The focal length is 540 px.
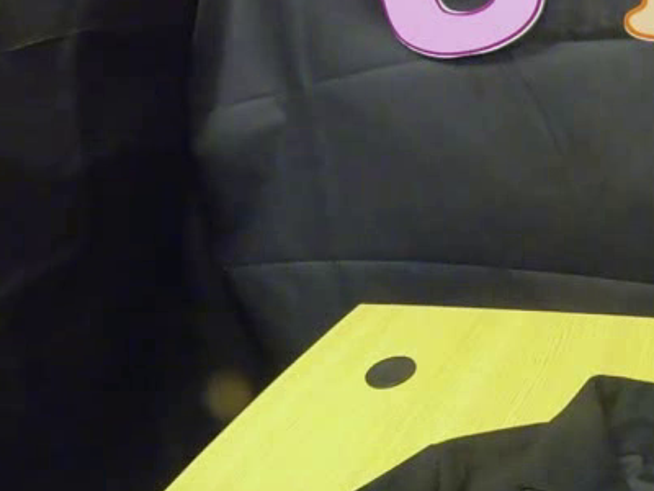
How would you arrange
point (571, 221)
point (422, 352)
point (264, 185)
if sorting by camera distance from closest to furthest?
point (422, 352), point (571, 221), point (264, 185)

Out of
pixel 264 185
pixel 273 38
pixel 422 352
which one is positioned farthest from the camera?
pixel 264 185

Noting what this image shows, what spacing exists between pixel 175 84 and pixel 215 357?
2.068 feet

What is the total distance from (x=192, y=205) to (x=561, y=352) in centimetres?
81.3

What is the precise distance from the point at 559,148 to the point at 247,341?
0.798m

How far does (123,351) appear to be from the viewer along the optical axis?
950 millimetres

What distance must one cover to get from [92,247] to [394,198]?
538 mm

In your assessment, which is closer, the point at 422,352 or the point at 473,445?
the point at 473,445

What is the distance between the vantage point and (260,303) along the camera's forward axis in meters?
1.142

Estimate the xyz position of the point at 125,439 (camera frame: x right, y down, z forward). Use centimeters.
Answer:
(-41.3, 36.1, 92.4)

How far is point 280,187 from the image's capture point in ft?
3.329

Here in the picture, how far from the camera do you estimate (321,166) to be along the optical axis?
0.936 meters

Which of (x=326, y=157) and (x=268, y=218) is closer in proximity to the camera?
(x=326, y=157)

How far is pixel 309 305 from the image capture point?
107.3cm

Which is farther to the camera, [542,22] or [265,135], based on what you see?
[265,135]

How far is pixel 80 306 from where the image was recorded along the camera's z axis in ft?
2.922

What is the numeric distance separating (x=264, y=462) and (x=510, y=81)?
0.586 m

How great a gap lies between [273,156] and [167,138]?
8.97 inches

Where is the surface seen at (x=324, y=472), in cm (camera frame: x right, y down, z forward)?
(-1.0, 20.9, 41.7)

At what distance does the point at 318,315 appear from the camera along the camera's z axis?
1.074 meters

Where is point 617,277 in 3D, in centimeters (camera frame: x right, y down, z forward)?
(37.8, 3.4, 63.8)

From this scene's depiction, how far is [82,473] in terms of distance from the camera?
84.1 cm

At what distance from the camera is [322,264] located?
3.321 feet
